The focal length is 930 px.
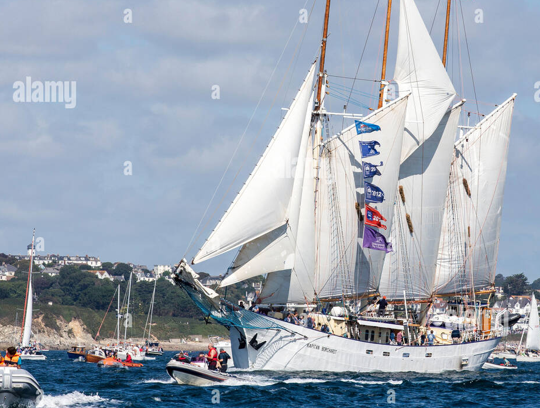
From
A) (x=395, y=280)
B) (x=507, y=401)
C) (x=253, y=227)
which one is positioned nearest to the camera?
(x=507, y=401)

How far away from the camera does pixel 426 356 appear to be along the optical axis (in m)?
71.0

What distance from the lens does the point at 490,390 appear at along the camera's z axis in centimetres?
5406

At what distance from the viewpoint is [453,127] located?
77377mm

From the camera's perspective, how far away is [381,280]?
7447 cm

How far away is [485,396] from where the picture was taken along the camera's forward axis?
4920cm

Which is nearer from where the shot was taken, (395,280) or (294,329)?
(294,329)

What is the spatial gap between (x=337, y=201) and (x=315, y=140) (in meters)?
4.85

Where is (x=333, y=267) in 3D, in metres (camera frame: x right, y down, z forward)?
(4.70, 4.70, 68.67)

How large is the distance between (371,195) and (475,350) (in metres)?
18.9

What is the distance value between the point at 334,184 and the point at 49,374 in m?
28.1

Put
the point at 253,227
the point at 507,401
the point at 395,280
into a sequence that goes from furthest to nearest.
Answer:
1. the point at 395,280
2. the point at 253,227
3. the point at 507,401

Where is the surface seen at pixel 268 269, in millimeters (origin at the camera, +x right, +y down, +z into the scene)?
(-113, 4381, 62461)

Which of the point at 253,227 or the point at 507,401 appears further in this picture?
the point at 253,227

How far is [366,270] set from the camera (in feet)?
232

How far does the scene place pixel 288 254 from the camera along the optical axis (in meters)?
63.5

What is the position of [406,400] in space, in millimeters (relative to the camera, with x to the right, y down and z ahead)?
(6733, 9640, 45742)

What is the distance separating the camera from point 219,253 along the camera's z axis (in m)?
58.7

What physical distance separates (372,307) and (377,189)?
9.68 meters

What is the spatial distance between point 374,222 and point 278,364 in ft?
43.9

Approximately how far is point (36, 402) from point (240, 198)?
2556 cm

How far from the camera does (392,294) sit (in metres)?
75.2
